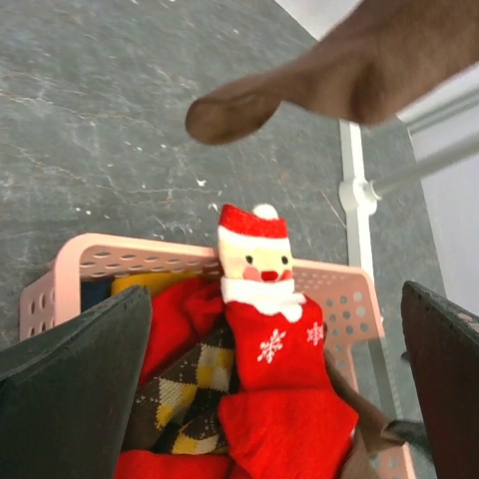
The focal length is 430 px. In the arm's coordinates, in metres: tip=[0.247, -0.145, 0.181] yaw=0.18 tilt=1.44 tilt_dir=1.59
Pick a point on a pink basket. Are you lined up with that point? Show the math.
Pink basket: pixel (98, 254)
Going straight down, the gripper lands at: (50, 364)
Error right in the picture: about -0.015 m, ignoring height (the point only appears right of the landing spot because of the viewpoint)
Error up in the picture: about 0.043 m
Picture right, in the arm's axes = (cos(yaw), sin(yaw)) = (cos(0.18), sin(0.18)) = (0.984, 0.179)
Picture up, in the arm's axes = (-sin(yaw), cos(yaw)) = (-0.179, 0.984)
Move = error right * picture right + error up * picture up = -0.015 * (0.984, 0.179) + 0.043 * (-0.179, 0.984) = (-0.022, 0.040) m
Goal = tip + move = (0.247, -0.145) + (-0.022, 0.040) = (0.225, -0.105) m
Length of the move = sqrt((-0.022)^2 + 0.040^2) = 0.046 m
Lined up (within 0.02 m)? 0.046 >= 0.02, so no
